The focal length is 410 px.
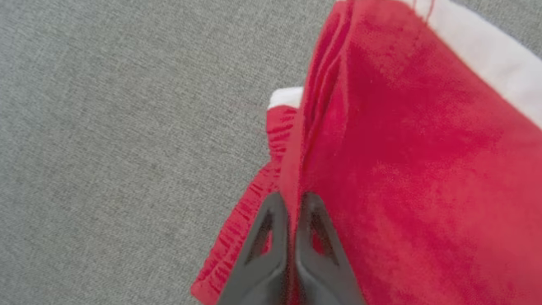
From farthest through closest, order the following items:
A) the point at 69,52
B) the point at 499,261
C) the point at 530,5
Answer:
the point at 69,52, the point at 530,5, the point at 499,261

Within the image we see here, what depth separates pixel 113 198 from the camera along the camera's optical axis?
0.581 ft

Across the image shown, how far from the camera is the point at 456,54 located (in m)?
0.165

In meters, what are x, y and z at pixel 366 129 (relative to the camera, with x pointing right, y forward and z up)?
(0.038, 0.159, 0.009)

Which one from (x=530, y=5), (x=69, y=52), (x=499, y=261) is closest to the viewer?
(x=499, y=261)

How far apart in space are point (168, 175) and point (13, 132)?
3.06 inches

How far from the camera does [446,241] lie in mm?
151

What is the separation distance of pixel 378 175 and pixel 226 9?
3.91 inches

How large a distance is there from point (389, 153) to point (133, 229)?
110 millimetres

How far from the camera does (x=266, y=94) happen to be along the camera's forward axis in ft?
0.566

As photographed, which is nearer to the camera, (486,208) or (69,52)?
(486,208)

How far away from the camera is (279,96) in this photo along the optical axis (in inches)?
6.59

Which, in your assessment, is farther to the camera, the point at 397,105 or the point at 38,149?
the point at 38,149

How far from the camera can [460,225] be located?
5.94 inches

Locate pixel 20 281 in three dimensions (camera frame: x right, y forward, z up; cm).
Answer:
(-10.9, 18.2, -5.6)

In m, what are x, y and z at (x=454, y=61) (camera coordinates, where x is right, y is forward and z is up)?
(0.077, 0.164, 0.038)

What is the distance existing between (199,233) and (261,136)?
0.047 metres

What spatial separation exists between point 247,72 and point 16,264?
0.132 metres

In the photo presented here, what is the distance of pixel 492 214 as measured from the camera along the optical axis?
150mm

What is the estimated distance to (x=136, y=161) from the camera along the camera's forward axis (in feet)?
0.582

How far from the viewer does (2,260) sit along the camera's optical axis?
18.5 cm

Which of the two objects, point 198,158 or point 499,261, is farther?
point 198,158

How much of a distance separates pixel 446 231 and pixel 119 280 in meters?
0.134
